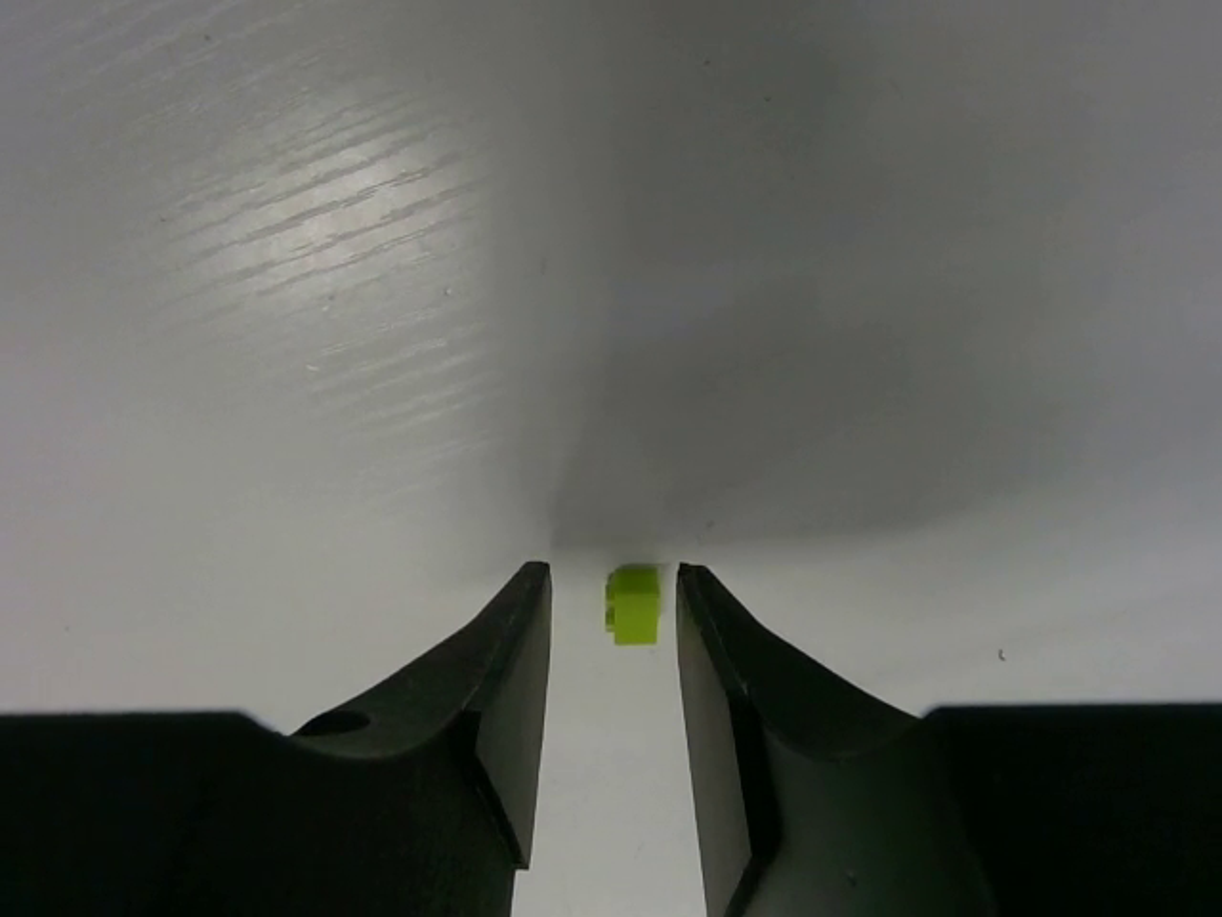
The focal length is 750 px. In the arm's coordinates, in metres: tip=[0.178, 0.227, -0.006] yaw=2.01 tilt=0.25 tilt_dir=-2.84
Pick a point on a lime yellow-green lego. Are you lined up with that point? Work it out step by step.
Lime yellow-green lego: at (634, 593)
Going straight down, the gripper lands at: (609, 534)
Offset right in the picture ~ 0.005 m
Offset up in the picture ~ -0.012 m
Picture right, in the arm's axes = (cos(yaw), sin(yaw)) = (cos(2.01), sin(2.01)) = (-0.425, 0.905)
Picture up, in the arm's axes = (-sin(yaw), cos(yaw)) = (-0.905, -0.425)
Move = offset right * picture right + offset up * picture up = 0.005 * (-0.425, 0.905) + (-0.012) * (-0.905, -0.425) = (0.009, 0.010) m
Target = tip + move = (0.178, 0.227) + (0.009, 0.010) = (0.187, 0.237) m
Length of the move = sqrt(0.009**2 + 0.010**2) = 0.013 m
Lined up (within 0.02 m)? 0.013 < 0.02, so yes
